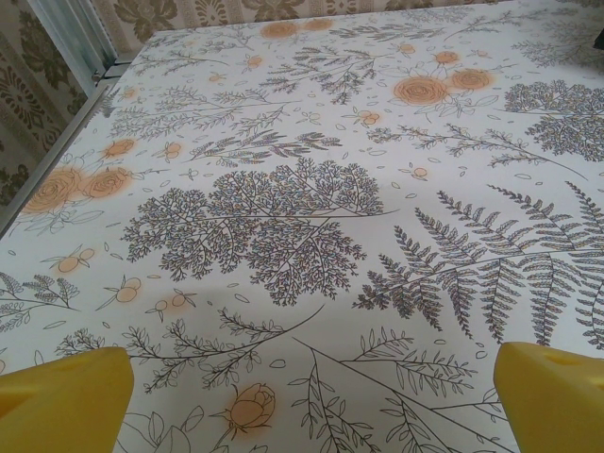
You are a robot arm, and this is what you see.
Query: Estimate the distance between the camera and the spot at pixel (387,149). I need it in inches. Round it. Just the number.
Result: 10
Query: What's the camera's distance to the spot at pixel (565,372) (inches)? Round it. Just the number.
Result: 3
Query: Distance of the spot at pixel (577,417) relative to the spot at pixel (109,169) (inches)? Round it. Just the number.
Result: 11
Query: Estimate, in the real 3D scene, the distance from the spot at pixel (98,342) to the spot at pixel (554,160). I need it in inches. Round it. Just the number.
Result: 11
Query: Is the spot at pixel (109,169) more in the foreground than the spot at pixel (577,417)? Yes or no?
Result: No
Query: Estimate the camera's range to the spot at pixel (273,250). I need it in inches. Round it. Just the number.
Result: 8
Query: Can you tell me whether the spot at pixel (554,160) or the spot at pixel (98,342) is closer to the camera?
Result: spot at pixel (98,342)
